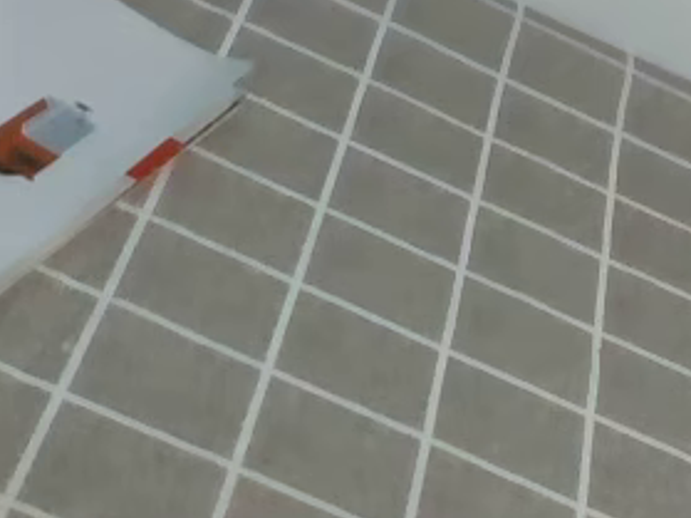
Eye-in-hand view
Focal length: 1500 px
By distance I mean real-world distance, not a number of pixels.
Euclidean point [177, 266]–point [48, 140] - 53 mm.
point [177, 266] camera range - 421 mm.
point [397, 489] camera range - 394 mm.
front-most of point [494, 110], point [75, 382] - Point [75, 382].
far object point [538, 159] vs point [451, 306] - Point [538, 159].
